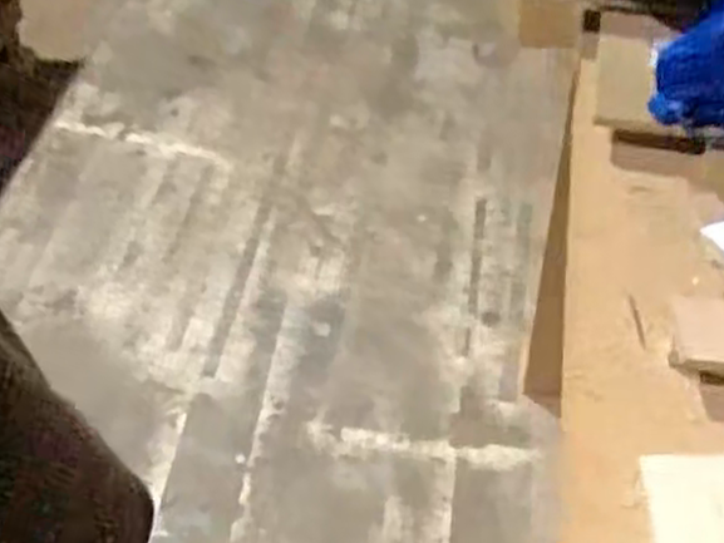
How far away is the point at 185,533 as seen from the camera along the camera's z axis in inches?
63.85

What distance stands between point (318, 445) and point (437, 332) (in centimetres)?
29.1

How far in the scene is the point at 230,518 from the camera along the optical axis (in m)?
1.609

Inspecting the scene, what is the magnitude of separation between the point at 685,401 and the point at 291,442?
1.031 m

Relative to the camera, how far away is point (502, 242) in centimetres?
183.0

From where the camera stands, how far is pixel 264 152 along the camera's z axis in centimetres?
211.8

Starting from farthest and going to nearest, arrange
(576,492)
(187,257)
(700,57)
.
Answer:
(187,257)
(700,57)
(576,492)

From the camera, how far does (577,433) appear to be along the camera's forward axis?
0.770 metres

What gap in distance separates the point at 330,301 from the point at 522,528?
0.604 metres

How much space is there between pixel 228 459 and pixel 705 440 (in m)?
1.040

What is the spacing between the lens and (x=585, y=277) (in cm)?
87.7

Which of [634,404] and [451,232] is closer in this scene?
[634,404]

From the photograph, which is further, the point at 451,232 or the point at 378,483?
the point at 451,232

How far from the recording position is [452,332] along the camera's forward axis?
1.745 metres

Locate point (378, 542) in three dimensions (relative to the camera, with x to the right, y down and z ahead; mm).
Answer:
(26, 420, 1527)

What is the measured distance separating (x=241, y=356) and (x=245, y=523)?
358mm

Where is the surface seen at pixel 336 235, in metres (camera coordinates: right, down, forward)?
(-0.050, -0.075, 2.025)

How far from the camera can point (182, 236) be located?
2.077m

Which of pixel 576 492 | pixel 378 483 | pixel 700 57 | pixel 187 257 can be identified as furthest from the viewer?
pixel 187 257

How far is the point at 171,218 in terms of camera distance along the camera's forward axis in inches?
84.10

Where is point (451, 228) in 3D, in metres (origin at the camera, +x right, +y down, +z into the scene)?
(0.178, -0.085, 1.948)

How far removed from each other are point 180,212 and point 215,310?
335 mm

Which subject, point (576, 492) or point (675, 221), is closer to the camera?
point (576, 492)
